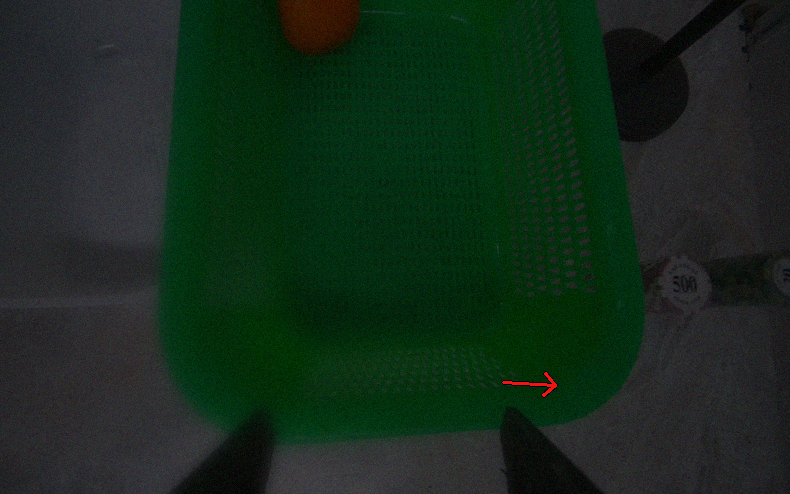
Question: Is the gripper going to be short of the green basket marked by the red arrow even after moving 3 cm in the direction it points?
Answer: yes

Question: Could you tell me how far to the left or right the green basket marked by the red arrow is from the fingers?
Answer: right by 9.8 cm

